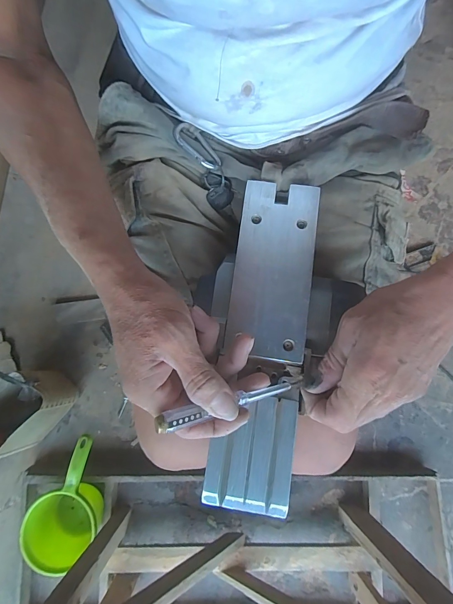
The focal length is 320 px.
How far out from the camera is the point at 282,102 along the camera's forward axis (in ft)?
0.985

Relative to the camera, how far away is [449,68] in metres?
1.024

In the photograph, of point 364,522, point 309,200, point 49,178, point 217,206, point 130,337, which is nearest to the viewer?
point 130,337

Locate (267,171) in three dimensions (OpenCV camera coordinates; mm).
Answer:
(43, -137, 341)

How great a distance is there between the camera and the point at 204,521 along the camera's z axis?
2.511ft

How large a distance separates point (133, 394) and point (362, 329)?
0.183m

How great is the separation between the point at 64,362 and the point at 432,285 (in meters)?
0.802

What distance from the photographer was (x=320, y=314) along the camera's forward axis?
1.061ft

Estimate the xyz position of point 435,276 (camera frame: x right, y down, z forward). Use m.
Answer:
(0.163, -0.020, 0.253)

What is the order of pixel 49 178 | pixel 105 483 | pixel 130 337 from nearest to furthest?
pixel 130 337
pixel 49 178
pixel 105 483

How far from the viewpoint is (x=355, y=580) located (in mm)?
701

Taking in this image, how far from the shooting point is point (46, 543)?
683 millimetres

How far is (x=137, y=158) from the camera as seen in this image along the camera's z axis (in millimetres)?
358

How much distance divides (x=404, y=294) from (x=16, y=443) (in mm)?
765

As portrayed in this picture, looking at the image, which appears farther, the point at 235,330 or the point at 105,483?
the point at 105,483

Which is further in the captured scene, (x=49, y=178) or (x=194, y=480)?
(x=194, y=480)

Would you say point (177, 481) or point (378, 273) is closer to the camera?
point (378, 273)

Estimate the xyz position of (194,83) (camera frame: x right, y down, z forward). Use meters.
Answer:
(-0.029, -0.198, 0.293)

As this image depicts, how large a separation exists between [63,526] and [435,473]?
2.827 ft

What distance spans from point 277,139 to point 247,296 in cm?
17.4

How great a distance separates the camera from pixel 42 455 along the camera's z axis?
767 mm

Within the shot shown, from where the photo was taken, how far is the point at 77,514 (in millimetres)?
746

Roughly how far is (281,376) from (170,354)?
130 mm
